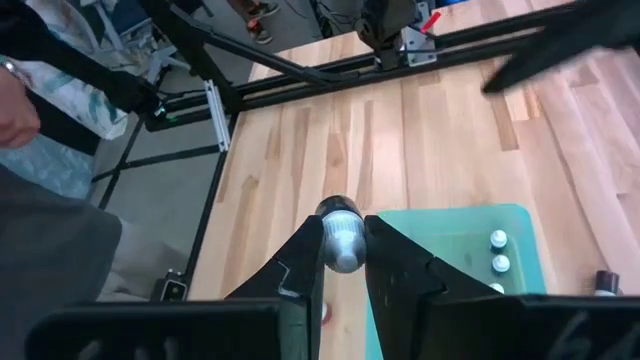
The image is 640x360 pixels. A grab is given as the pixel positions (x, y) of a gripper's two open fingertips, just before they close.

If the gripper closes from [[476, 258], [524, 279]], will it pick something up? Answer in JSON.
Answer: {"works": true}

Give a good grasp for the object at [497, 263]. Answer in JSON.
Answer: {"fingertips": [[482, 264], [516, 275]]}

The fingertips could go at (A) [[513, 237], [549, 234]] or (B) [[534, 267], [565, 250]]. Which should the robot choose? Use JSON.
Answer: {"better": "A", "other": "slips"}

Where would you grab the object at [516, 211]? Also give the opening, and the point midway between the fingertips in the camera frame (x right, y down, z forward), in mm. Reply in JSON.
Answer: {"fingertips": [[515, 230], [538, 219]], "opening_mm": 30, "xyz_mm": [256, 58, 396]}

